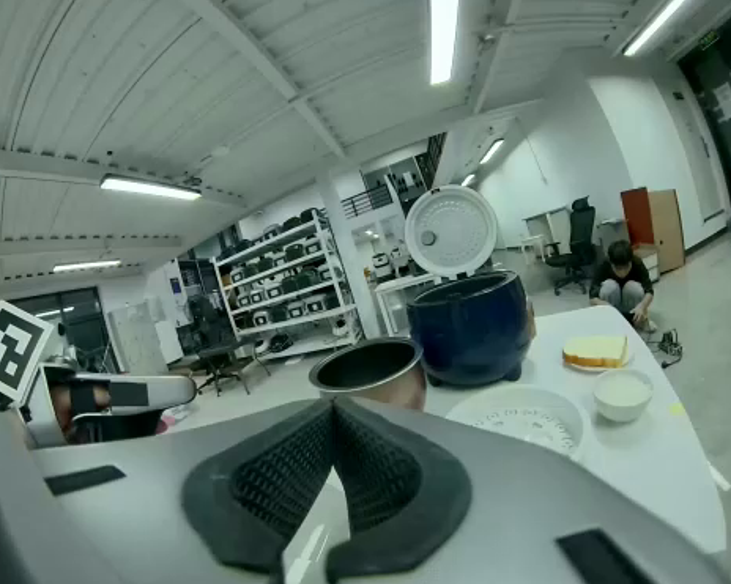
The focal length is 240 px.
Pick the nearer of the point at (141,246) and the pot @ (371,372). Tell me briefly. The pot @ (371,372) is closer to the camera.
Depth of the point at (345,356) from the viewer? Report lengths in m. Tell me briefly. About 0.56 m from the camera.
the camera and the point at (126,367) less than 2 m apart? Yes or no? No
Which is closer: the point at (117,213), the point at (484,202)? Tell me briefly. That would be the point at (484,202).
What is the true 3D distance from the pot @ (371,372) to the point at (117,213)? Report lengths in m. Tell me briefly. About 4.04 m.
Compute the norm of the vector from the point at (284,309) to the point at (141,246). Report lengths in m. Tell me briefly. I get 3.12 m.
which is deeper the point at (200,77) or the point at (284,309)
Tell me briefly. The point at (284,309) is the more distant one.
